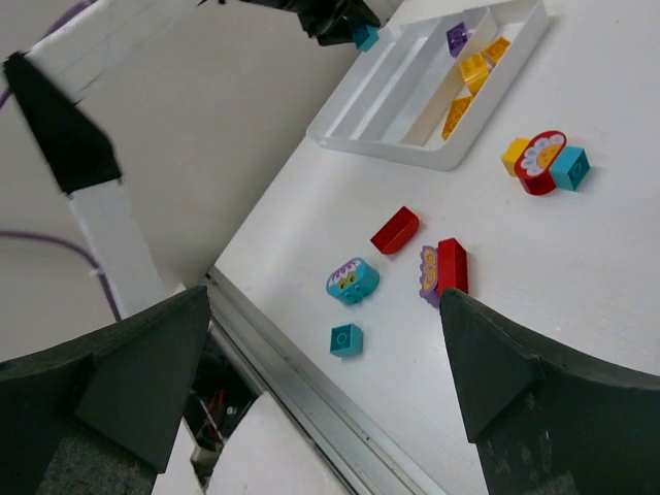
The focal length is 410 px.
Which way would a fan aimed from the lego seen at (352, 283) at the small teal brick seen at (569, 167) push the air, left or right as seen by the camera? right
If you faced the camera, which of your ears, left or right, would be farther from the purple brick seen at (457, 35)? right
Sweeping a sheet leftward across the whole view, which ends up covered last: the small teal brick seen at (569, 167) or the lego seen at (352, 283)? the lego
